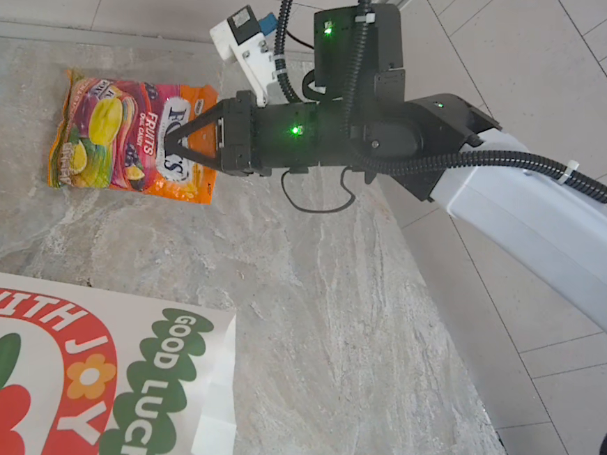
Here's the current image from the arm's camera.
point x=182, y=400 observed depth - 199 mm
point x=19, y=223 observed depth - 393 mm
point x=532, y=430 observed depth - 776 mm
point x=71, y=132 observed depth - 444 mm
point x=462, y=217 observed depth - 401 mm
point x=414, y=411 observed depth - 635 mm
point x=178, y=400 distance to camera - 198 mm
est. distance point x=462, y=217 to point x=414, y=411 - 329 mm
